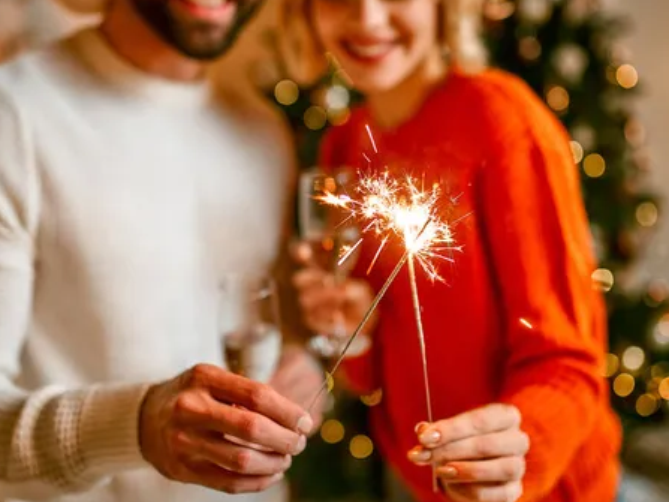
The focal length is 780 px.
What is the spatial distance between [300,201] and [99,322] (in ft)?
0.73

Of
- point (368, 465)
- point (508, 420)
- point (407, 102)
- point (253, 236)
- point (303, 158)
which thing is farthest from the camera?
point (368, 465)

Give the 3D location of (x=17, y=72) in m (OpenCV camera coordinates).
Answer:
(-0.29, -0.17, 0.71)

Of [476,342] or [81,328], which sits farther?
[81,328]

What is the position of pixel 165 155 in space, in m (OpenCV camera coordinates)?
(-0.16, -0.09, 0.72)

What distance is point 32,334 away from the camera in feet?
2.27

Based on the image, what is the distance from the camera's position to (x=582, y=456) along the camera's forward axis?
0.58 m

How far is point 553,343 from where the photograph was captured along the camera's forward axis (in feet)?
1.64

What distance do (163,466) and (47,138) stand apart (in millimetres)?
328

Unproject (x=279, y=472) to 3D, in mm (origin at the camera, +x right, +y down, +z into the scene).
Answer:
(-33, 131, 461)

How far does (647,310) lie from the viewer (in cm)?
152

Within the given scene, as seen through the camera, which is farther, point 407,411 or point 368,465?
point 368,465

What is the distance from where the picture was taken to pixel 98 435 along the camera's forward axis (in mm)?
548

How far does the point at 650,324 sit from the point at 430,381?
46.4 inches

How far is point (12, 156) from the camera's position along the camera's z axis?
66 centimetres

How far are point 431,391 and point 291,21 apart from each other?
373 mm

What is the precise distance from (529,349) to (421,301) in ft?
0.28

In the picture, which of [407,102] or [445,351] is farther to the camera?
[407,102]

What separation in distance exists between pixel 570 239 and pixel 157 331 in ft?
1.17

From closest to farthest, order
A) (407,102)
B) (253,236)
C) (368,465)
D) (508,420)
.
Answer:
1. (508,420)
2. (407,102)
3. (253,236)
4. (368,465)

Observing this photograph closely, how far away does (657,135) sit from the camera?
4.78ft

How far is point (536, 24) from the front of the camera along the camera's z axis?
146 cm

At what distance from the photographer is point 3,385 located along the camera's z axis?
1.99 ft
